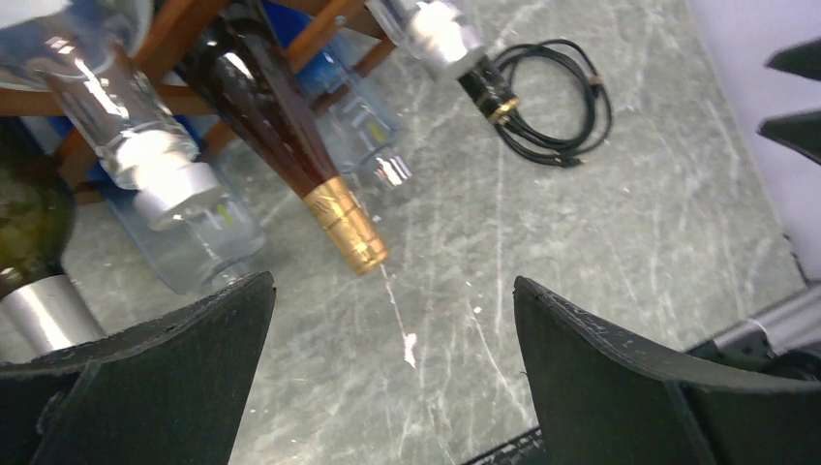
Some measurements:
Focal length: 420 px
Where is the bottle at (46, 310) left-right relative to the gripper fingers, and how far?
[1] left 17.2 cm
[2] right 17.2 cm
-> [1]
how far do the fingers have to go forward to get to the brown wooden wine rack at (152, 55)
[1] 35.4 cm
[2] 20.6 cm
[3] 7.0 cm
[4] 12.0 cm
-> [4]
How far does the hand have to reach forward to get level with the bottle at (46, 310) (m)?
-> 0.017 m
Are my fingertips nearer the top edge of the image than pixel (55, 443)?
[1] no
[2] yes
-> [2]
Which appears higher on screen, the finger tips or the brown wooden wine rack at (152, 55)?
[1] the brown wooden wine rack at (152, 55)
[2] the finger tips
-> [1]
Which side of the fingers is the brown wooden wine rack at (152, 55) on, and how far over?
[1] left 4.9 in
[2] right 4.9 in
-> [1]
